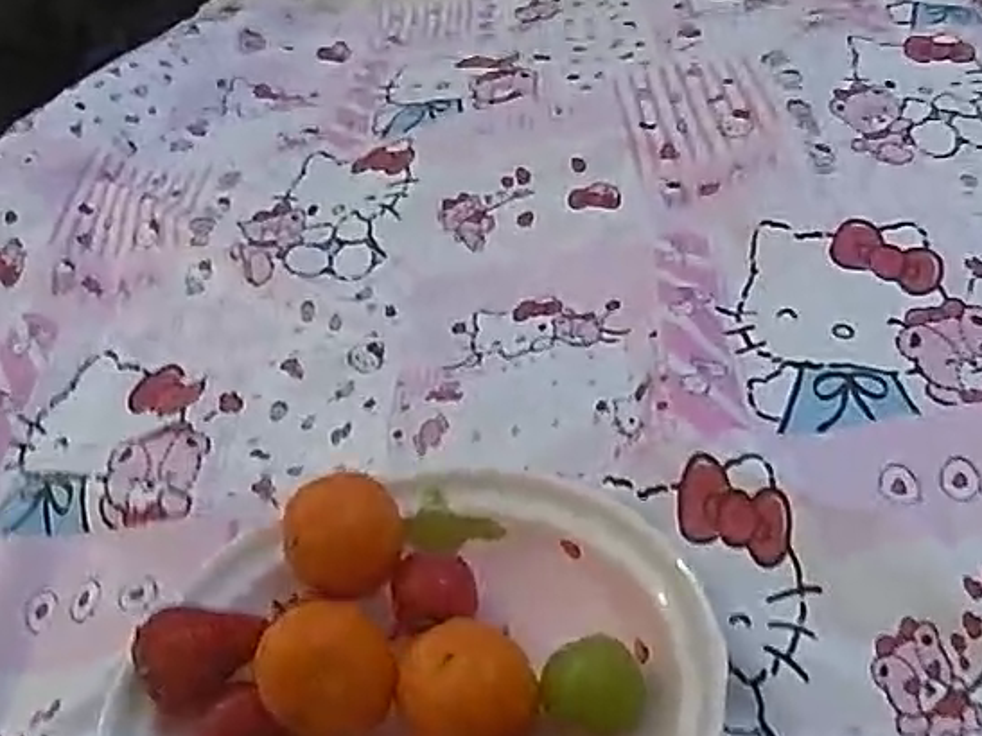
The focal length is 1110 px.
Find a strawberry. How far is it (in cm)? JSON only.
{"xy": [189, 648], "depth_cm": 34.9}
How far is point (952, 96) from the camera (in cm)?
51.4
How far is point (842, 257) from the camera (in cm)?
44.1
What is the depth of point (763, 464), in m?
0.360
